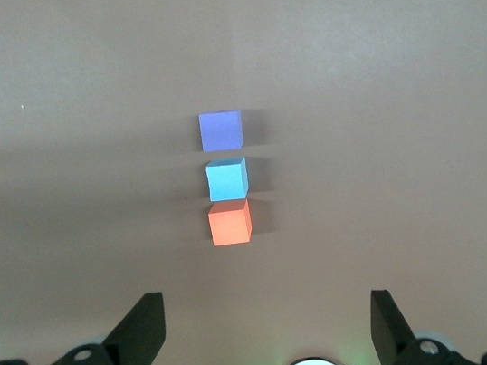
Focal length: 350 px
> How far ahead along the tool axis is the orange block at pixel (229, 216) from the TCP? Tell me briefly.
427 millimetres more.
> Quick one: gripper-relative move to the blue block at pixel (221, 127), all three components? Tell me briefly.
96 millimetres left, 80 millimetres up and 404 millimetres forward in the gripper frame.
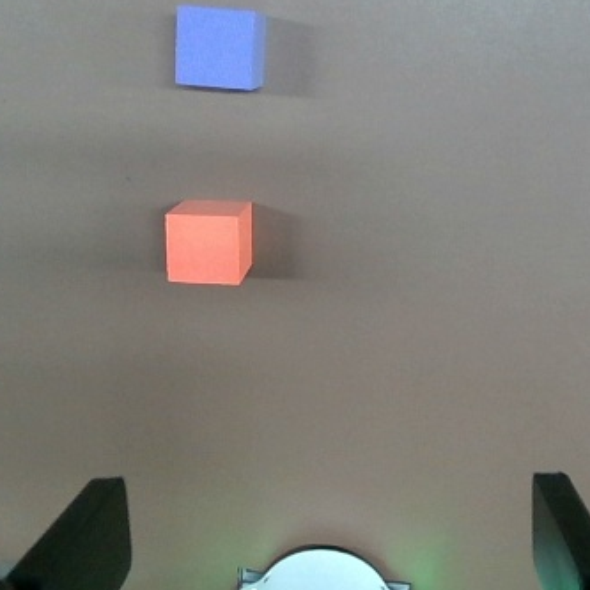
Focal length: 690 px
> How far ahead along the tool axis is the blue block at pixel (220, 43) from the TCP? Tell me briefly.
387 millimetres more.
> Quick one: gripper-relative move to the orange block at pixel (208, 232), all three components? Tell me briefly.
126 millimetres left, 15 millimetres up and 414 millimetres forward in the gripper frame.
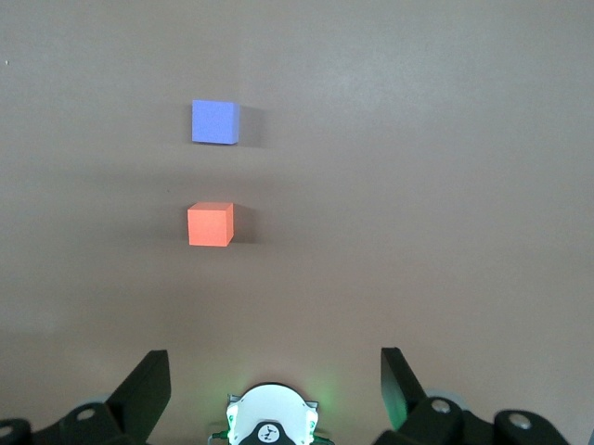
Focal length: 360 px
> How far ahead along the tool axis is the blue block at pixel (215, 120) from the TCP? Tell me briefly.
386 millimetres more.
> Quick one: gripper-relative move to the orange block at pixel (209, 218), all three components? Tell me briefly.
128 millimetres left, 21 millimetres up and 413 millimetres forward in the gripper frame.
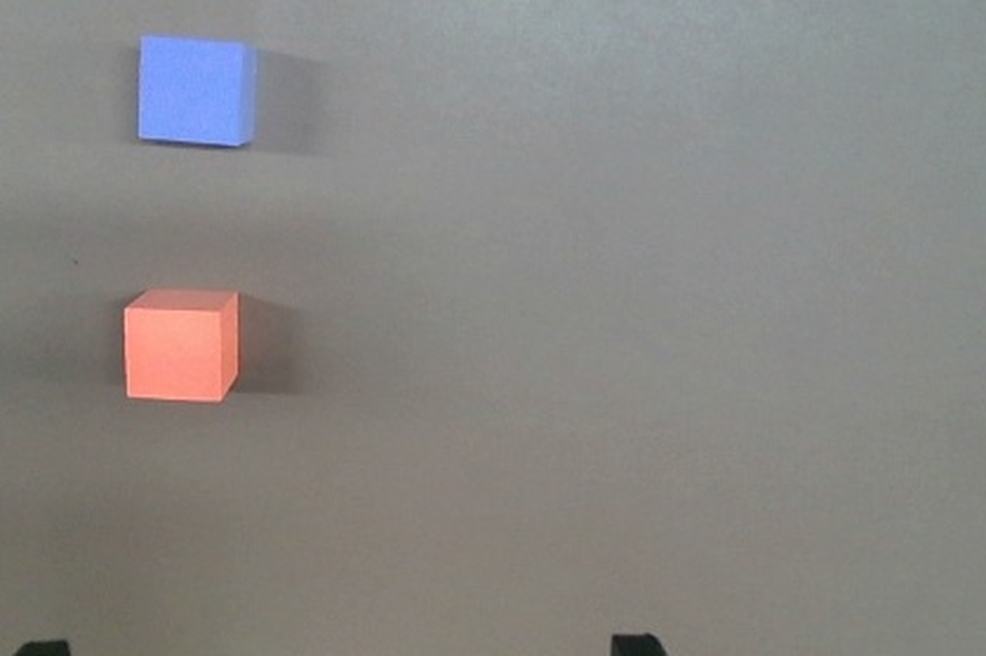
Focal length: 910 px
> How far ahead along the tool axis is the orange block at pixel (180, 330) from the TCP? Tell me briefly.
418 millimetres more.
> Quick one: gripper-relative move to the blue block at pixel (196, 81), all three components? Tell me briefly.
107 millimetres left, 157 millimetres up and 394 millimetres forward in the gripper frame.
